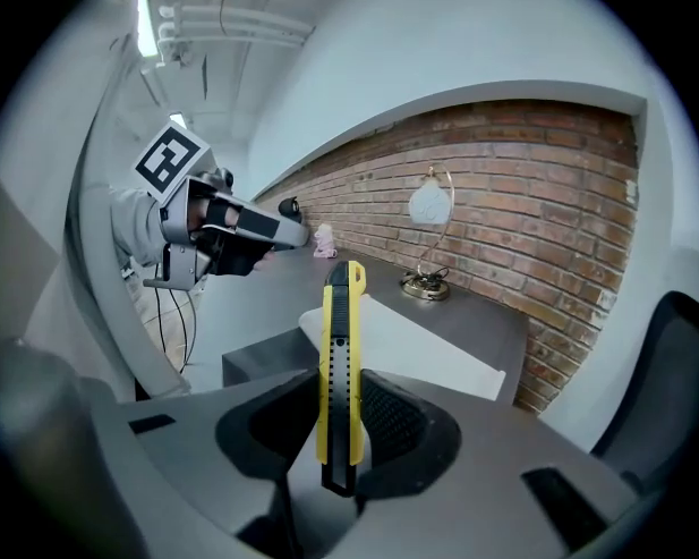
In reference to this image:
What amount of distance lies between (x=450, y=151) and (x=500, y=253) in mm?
408

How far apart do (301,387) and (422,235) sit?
73.4cm

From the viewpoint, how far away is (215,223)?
133 mm

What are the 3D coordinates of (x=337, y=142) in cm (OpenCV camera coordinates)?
(-6.7, -80.7, 85.6)

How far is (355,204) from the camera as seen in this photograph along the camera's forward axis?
3.251 ft

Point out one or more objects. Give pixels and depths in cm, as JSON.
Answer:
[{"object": "yellow utility knife", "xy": [340, 355], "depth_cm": 10.6}]

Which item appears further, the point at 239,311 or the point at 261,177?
the point at 261,177

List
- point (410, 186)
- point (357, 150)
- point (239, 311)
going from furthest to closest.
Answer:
point (357, 150) → point (410, 186) → point (239, 311)

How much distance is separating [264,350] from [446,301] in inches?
19.87

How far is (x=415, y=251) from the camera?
733mm

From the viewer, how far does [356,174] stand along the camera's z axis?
0.925 metres

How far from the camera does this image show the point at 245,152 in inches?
130.15

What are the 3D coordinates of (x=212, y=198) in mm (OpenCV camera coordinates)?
(-124, -75, 123)

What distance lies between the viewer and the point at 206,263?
142 mm

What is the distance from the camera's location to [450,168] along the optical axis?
1.728 feet

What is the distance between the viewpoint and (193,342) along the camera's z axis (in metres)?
0.266

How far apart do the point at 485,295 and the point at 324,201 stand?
3.941ft

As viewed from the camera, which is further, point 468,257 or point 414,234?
point 414,234
